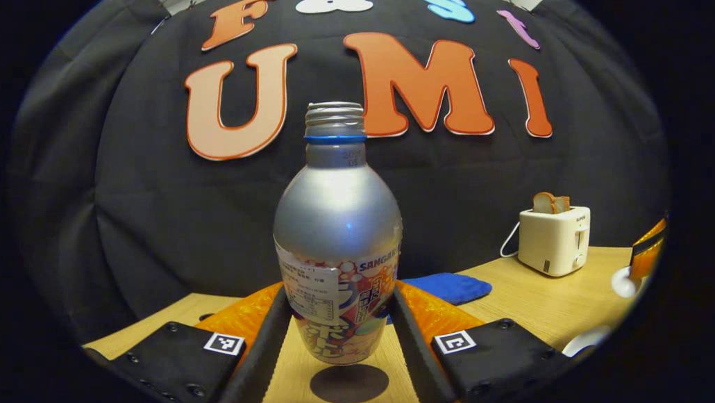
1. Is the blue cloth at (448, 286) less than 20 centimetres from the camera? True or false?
False
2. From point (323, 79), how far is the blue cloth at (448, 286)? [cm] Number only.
58.4
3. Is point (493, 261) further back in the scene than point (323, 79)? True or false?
True
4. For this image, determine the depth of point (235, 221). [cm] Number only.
42.7
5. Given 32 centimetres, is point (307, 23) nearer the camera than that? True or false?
False
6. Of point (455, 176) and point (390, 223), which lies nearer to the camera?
point (390, 223)
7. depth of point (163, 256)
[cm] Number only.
39.1
